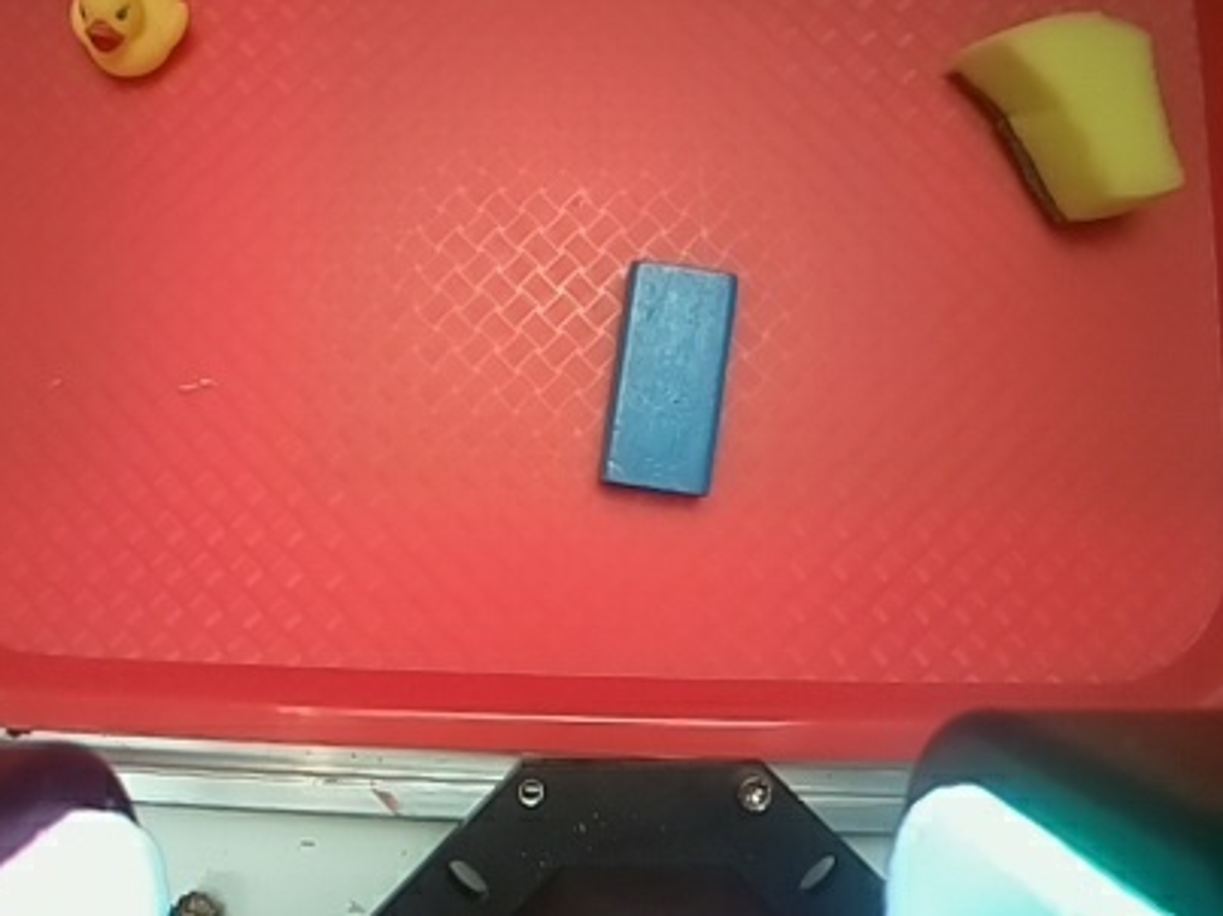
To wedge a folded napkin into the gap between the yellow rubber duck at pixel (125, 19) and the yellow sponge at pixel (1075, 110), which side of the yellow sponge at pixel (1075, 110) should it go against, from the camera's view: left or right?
Left.

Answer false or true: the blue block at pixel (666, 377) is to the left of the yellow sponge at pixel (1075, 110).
True.

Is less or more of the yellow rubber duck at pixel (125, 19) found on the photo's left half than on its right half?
More.

